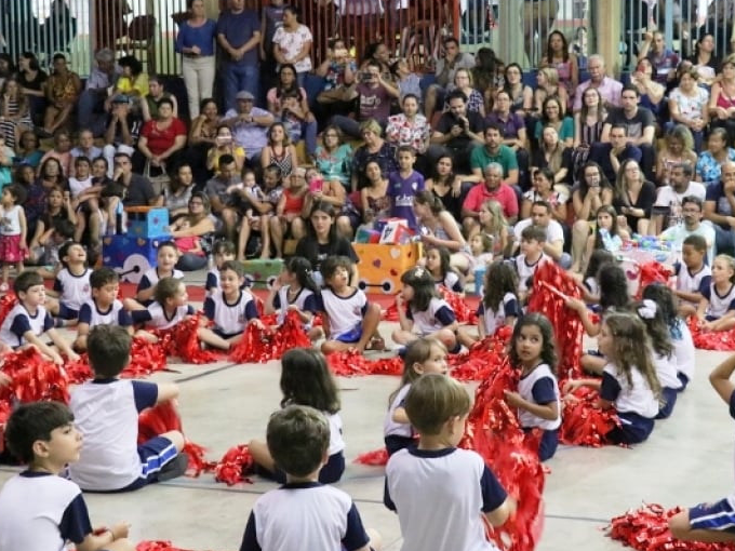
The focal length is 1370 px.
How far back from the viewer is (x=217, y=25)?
1793cm

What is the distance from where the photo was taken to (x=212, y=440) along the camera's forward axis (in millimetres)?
7917

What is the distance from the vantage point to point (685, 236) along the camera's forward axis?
40.5ft

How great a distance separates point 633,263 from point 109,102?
8.68m

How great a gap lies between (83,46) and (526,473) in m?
16.3

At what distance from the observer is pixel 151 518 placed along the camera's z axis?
6.35m

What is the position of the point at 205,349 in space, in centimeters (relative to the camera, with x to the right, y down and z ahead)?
(-124, 57, 1066)

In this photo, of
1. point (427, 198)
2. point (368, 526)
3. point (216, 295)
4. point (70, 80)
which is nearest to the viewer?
point (368, 526)

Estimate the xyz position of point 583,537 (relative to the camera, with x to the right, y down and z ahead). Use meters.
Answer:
(0.94, 1.14, 5.94)

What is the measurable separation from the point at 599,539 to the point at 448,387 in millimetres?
1575

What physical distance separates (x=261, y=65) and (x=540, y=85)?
4.18 meters

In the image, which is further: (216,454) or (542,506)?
(216,454)

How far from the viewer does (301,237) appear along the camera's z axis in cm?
1452

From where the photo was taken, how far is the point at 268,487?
6847mm

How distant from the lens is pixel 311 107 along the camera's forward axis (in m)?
17.1

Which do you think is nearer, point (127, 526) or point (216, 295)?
point (127, 526)

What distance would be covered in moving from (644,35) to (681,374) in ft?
30.0

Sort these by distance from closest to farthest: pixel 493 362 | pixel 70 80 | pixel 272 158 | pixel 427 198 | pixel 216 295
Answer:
pixel 493 362, pixel 216 295, pixel 427 198, pixel 272 158, pixel 70 80

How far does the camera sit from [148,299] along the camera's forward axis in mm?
11444

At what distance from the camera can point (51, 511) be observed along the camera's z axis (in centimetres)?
477

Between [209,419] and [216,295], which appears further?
[216,295]

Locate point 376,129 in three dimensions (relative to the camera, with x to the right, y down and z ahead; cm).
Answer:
(10, -165, 1546)

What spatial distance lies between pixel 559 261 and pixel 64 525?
814 cm
